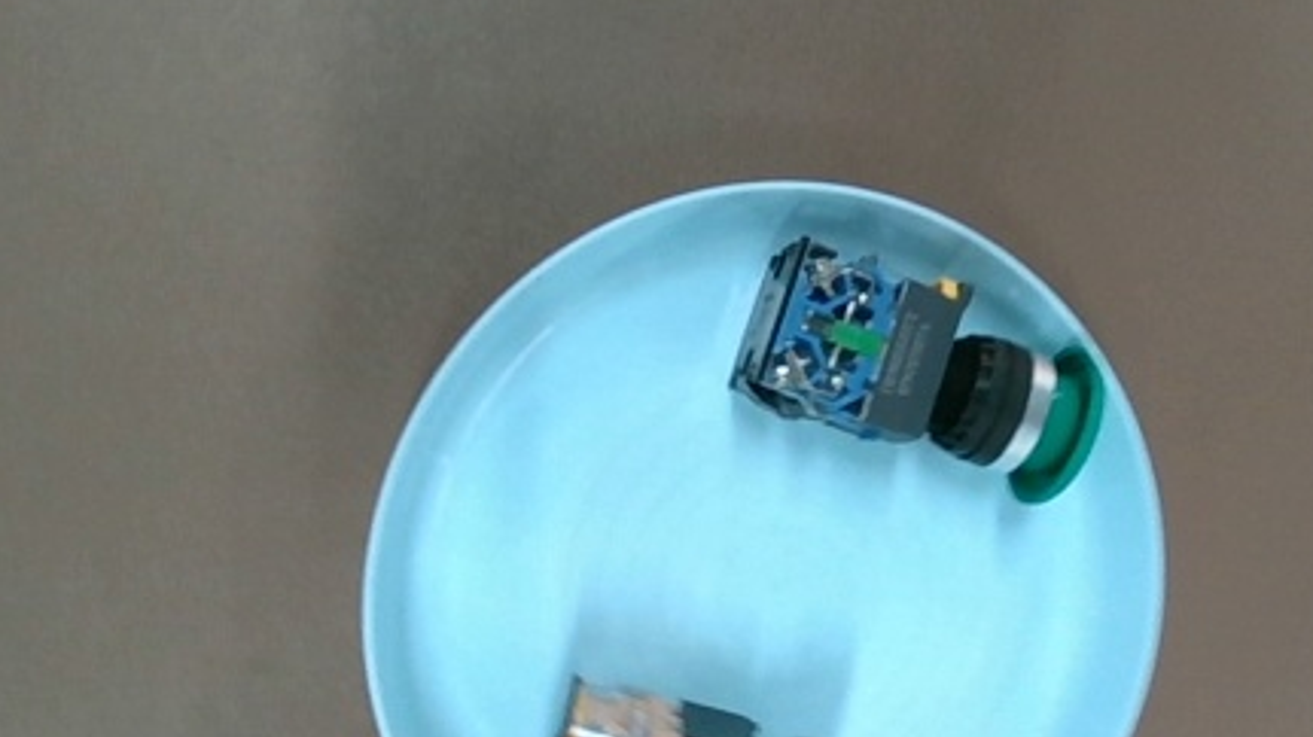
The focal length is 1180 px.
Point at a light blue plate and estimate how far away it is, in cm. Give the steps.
Location: (595, 516)
Edges: (367, 592), (1162, 592)
Span in pixels = 1162 - 367 = 795 px
Real span ≈ 18.4 cm
Distance from the camera = focal length * real span / span in pixels = 1180 * 18.4 / 795 = 27.3 cm
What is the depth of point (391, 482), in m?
0.231
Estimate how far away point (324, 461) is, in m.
0.245
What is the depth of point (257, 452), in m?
0.241
